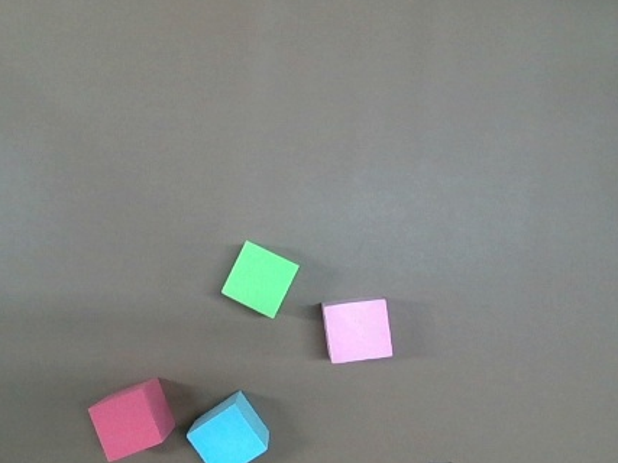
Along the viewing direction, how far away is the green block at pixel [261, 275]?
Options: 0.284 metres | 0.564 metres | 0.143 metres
0.564 metres
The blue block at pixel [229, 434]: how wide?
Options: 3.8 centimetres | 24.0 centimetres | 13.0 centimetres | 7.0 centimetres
7.0 centimetres
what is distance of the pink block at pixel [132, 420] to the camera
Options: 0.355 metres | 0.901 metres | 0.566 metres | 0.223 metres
0.566 metres
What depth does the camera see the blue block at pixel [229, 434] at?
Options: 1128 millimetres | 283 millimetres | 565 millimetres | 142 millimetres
565 millimetres
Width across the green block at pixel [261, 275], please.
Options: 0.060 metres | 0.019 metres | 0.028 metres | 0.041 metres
0.060 metres
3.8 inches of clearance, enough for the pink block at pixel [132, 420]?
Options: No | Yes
Yes
